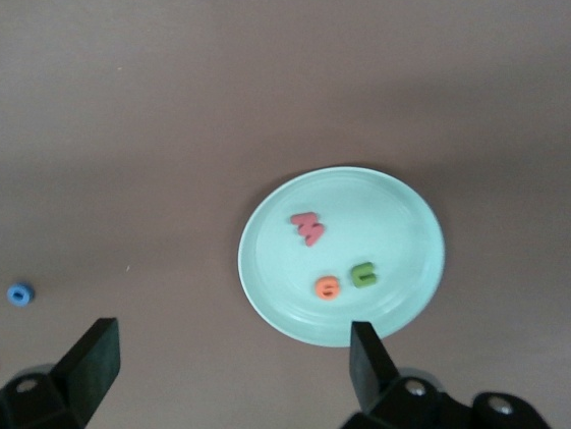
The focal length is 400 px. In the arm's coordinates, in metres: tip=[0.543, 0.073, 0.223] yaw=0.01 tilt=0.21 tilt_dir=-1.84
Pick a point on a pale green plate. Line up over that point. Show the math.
Pale green plate: pixel (394, 216)
Where the gripper would land: (263, 174)
Gap right in the picture ~ 0.128 m
Gap up in the picture ~ -0.041 m
Picture right, in the arm's axes = (cos(yaw), sin(yaw)) = (cos(0.01), sin(0.01)) = (1.000, 0.010)
Picture up, in the arm's axes = (-sin(yaw), cos(yaw)) = (-0.010, 1.000)
Move = gap right * picture right + gap up * picture up = 0.128 * (1.000, 0.010) + (-0.041) * (-0.010, 1.000) = (0.128, -0.040) m
Target = tip + move = (0.543, 0.073) + (0.128, -0.040) = (0.671, 0.033) m
Distance to move = sqrt(0.128**2 + (-0.040)**2) = 0.134 m
Lined up before moving (within 0.02 m)? 0.134 >= 0.02, so no
